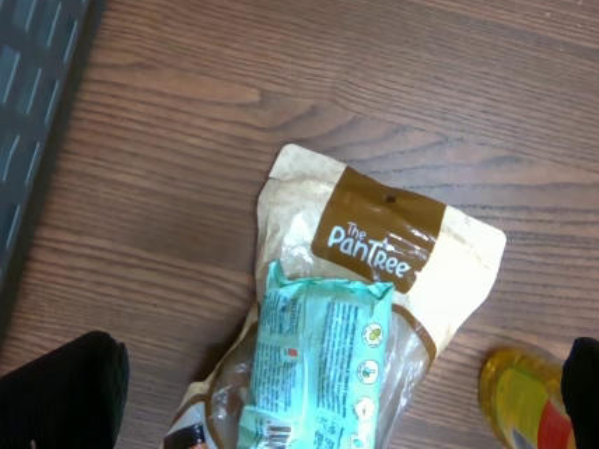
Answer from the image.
Question: If a box is put right beside the yellow bottle at (521,397) on its right-hand side in the picture, is it horizontally closer to the teal packet at (312,402) than the yellow bottle at (521,397) is?
Answer: No

Question: As the camera sees it, on which side, left or right, is the yellow bottle at (521,397) free to be touched without a sideways swipe also catching the teal packet at (312,402)?
Answer: Right

